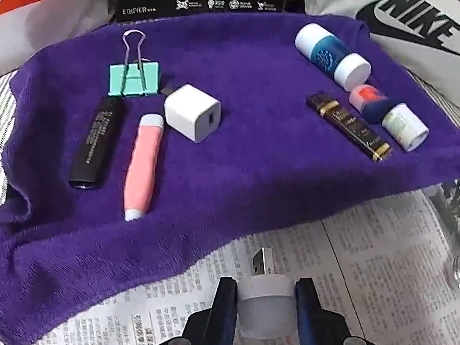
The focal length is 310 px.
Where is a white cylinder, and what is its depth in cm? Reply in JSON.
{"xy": [401, 123], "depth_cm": 22.5}
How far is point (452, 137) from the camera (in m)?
0.217
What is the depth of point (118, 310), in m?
0.144
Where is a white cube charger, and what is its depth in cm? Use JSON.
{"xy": [190, 111], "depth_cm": 18.4}
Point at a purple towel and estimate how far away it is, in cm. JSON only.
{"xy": [58, 249], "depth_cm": 11.8}
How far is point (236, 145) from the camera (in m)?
0.209
